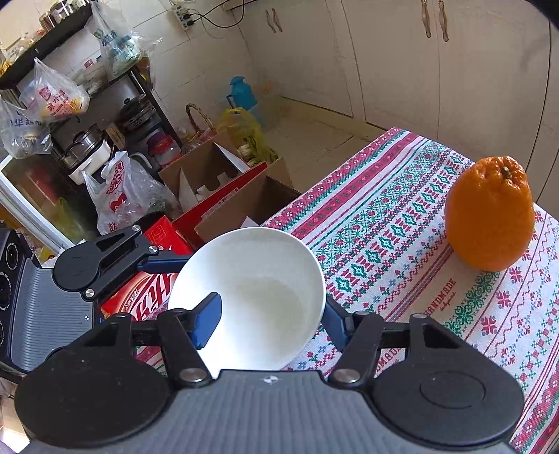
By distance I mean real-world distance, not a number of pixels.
range the point at <482, 295> to the point at <465, 255> - 4 cm
depth margin the point at <365, 262> over the point at <214, 265> - 3 cm
farthest of the point at <482, 295> and the point at <161, 282> - the point at <161, 282>
closer to viewer the point at <465, 255> vs the point at <358, 344> - the point at <358, 344>
camera-to-point at <413, 131> distance - 87 cm
the point at <214, 265> ↔ the point at <358, 344> distance - 13 cm
